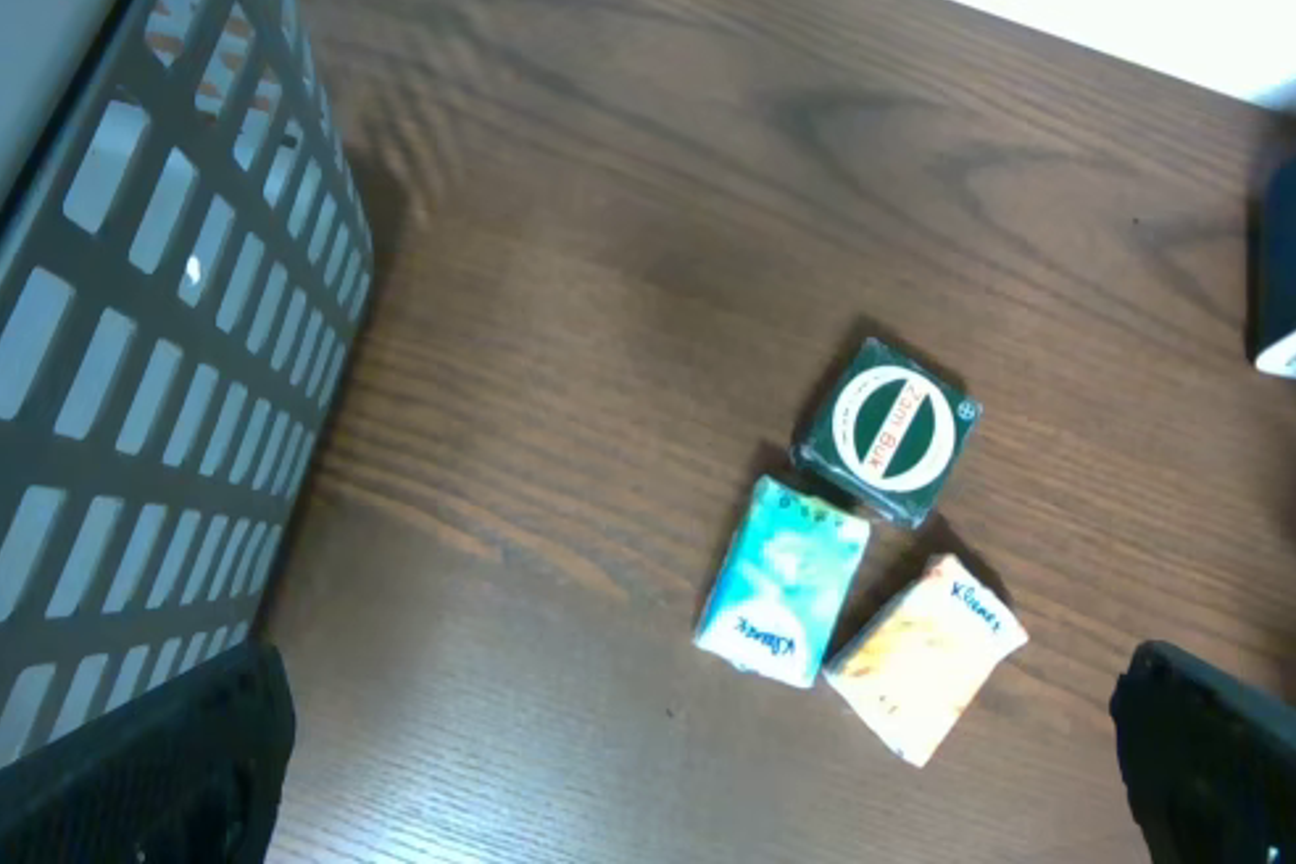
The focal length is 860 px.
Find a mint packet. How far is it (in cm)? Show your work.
Position in the image: (799, 543)
Opposite edges: (749, 669), (818, 498)
Size in pixels = √((818 − 749)² + (669 − 498)²) = 184 px
True size ≈ 7.6 cm
Distance = focal length × true size / size in pixels = 860 × 7.6 / 184 = 35.5 cm
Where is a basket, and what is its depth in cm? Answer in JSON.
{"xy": [114, 243], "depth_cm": 16.5}
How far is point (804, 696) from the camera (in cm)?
37.3
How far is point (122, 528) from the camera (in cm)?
20.4
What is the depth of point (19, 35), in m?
0.12
